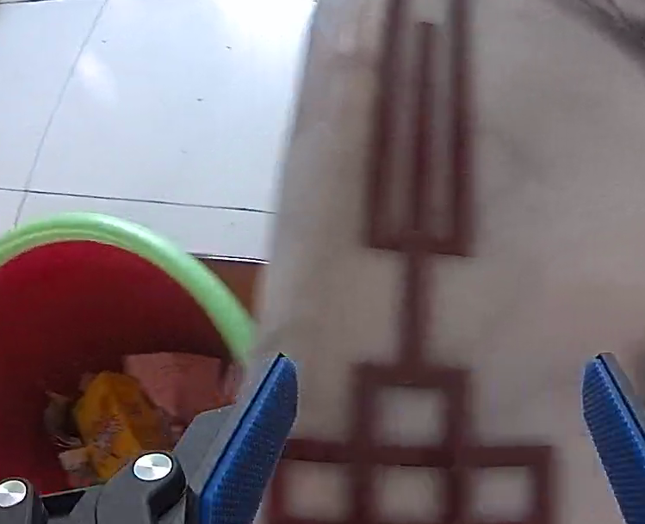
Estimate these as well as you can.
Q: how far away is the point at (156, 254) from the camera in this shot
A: 10.6 in
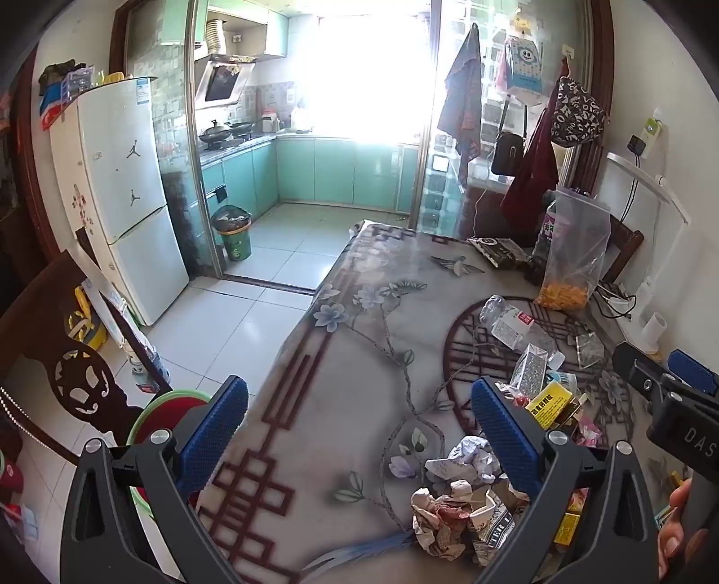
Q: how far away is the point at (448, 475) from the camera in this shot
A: 9.8 in
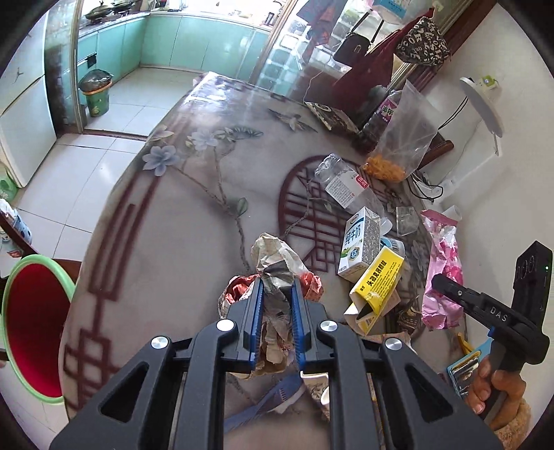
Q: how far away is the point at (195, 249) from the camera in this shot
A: 9.4 in
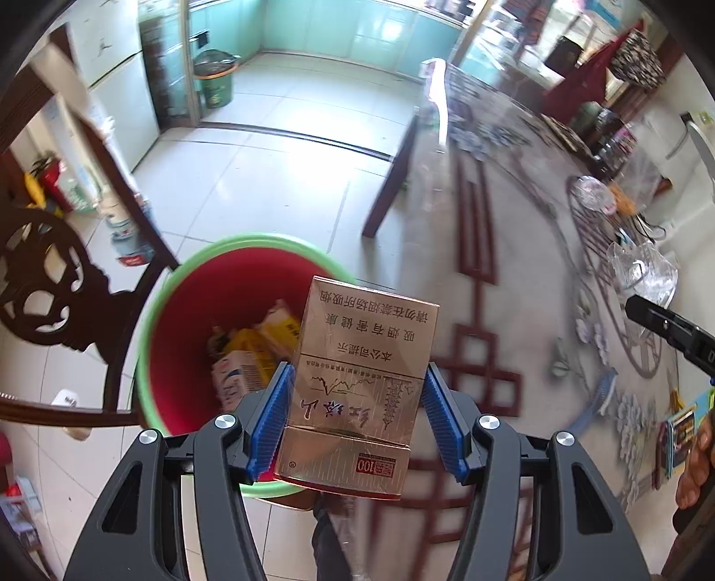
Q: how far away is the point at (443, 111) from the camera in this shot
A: 12.7 in
